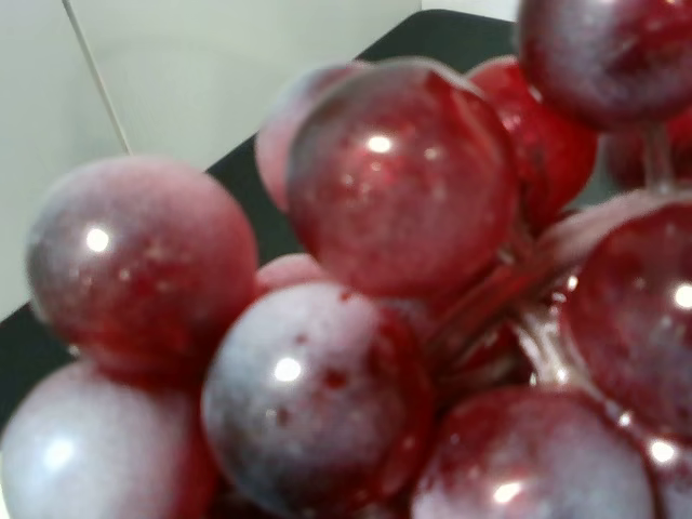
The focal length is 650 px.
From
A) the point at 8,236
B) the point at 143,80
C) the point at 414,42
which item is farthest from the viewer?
the point at 414,42

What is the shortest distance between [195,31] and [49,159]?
0.162 meters

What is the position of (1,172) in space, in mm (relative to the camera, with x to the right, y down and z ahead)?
(-244, -63, 461)

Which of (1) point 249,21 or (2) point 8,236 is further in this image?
(1) point 249,21

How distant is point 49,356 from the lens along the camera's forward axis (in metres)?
0.397

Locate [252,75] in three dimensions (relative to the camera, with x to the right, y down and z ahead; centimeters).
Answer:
(-9.2, -17.3, 60.6)

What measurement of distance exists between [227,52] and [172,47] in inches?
2.18

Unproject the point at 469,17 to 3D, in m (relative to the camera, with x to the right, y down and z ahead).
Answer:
(0.124, -0.259, 0.696)

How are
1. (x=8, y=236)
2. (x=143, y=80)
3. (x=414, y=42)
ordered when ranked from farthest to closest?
(x=414, y=42) > (x=143, y=80) > (x=8, y=236)

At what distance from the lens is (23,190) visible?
47.3 centimetres

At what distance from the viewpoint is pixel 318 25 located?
642 mm

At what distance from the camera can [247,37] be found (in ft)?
1.933

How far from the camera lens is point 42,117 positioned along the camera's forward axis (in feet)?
1.559

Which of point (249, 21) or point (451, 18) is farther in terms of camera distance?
point (451, 18)

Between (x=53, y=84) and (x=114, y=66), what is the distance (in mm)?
50

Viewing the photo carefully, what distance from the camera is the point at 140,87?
52.6cm

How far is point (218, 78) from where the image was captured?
581 millimetres

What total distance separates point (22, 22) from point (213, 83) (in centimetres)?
16.5

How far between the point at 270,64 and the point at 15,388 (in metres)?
0.369

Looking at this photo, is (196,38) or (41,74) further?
(196,38)

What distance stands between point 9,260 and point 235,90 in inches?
9.67

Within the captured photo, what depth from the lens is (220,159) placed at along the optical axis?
54.0 centimetres

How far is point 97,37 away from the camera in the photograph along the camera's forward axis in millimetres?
492
